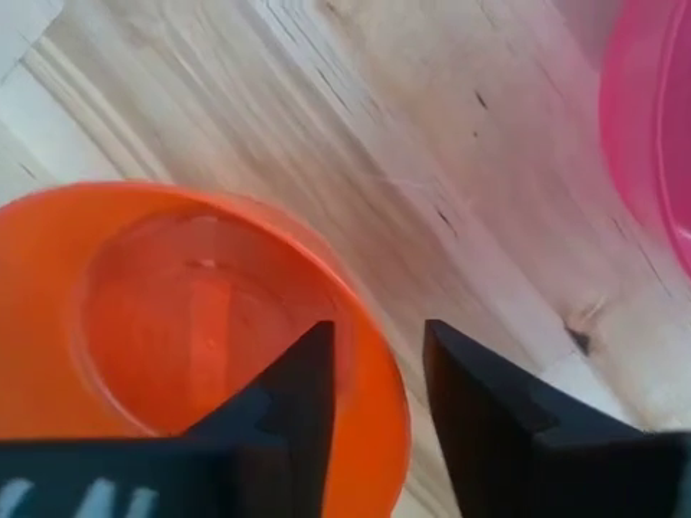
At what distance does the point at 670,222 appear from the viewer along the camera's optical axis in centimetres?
13.2

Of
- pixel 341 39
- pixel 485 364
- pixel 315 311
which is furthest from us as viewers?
pixel 315 311

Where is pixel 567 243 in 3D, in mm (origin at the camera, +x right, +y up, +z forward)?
(66, 4, 139)

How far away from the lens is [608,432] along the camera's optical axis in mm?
59

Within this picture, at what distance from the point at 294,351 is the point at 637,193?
108mm

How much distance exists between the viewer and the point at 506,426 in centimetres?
6.5

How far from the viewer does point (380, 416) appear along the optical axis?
0.416 feet

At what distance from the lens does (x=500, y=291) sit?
144mm

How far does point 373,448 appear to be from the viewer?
127 millimetres

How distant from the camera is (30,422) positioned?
0.442ft

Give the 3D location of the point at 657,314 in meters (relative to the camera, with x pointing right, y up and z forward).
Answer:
(0.097, -0.017, 0.145)

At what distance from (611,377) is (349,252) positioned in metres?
0.096

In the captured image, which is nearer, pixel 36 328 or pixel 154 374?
pixel 36 328

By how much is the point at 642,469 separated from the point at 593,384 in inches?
5.12

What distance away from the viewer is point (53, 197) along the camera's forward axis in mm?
107

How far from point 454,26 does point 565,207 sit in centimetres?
5.9

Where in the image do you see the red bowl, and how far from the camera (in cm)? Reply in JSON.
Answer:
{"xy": [88, 359], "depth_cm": 15.2}

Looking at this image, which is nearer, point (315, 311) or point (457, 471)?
point (457, 471)
